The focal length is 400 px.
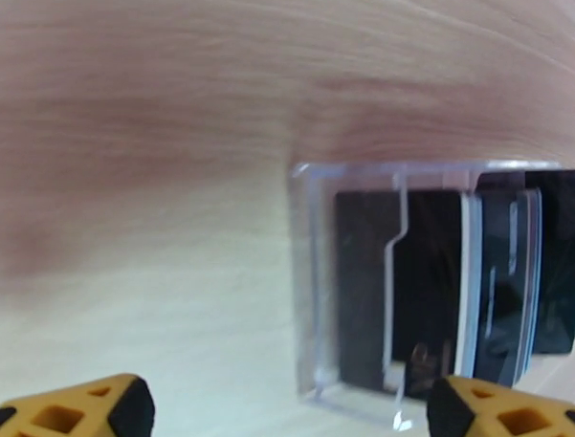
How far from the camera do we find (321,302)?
0.17 metres

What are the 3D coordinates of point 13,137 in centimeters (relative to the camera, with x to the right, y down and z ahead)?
(-9.4, -2.7, 11.1)

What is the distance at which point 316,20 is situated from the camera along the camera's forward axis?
0.16 metres

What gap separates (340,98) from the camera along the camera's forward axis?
0.17 metres

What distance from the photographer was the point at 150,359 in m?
0.14

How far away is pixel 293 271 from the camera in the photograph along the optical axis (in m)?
0.17

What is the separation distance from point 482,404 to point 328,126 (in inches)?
5.01

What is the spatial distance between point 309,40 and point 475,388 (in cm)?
14.7

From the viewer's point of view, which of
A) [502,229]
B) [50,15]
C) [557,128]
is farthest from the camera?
[557,128]

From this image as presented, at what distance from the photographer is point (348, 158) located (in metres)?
0.17

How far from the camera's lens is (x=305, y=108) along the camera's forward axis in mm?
163

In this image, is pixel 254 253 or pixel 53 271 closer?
pixel 53 271

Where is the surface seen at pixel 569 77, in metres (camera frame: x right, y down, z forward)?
(0.282, -0.136, 0.302)

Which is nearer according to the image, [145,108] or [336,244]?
[145,108]

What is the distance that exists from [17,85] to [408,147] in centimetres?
17.5

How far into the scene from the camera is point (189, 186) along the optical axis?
143 millimetres

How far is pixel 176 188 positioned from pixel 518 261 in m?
0.13
